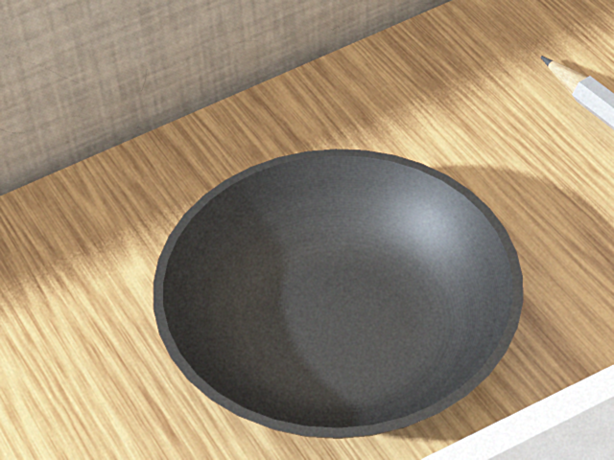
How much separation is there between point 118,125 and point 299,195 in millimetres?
79

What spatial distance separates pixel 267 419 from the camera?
357 mm

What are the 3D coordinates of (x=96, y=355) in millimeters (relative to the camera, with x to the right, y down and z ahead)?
(-64, 38, 404)

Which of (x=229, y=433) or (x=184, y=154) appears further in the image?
(x=184, y=154)

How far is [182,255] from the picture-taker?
0.401 metres

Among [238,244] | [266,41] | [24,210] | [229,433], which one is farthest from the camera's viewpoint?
[266,41]

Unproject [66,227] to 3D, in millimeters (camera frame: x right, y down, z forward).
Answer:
(-79, -1, 439)

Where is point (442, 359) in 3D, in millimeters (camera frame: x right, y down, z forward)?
(40, 38, 390)

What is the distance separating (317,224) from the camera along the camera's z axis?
1.391ft

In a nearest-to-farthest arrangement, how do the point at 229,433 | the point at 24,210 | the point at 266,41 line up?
the point at 229,433 → the point at 24,210 → the point at 266,41

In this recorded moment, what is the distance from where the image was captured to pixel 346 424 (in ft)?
1.214

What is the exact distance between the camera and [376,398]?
384 mm

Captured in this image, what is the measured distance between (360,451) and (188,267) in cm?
7.6

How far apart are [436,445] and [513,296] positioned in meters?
0.047

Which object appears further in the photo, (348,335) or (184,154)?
(184,154)

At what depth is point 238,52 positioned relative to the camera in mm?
472

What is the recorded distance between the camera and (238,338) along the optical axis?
400 mm

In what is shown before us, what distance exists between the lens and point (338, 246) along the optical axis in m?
0.423

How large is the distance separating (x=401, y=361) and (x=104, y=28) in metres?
0.145

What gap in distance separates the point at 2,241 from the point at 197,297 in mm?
77

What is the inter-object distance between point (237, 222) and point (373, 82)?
9.3cm

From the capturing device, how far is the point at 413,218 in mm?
418
